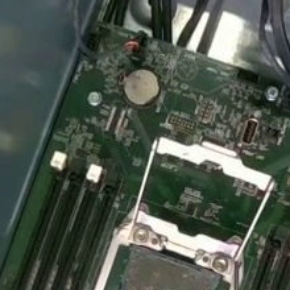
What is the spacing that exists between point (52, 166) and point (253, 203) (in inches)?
4.41

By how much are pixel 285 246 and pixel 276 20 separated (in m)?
0.122

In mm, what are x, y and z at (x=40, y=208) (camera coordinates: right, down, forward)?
(-58, 36, 297)

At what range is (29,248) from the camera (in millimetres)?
292

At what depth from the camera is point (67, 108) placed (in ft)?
0.994

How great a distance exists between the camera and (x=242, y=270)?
28.4cm

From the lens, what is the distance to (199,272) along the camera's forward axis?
28.4 cm

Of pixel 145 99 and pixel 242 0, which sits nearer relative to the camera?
pixel 145 99

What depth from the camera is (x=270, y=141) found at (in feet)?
0.959

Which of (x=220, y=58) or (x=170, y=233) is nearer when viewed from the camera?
(x=170, y=233)

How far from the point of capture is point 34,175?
29.7cm

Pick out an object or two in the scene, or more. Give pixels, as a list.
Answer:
- cpu cover [214,160]

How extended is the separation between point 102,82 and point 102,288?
11.6cm

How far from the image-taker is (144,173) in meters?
0.294

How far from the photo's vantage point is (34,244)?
294mm

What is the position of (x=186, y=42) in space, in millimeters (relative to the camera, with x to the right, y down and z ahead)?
(25, -61, 316)

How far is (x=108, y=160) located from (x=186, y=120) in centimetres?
4.9
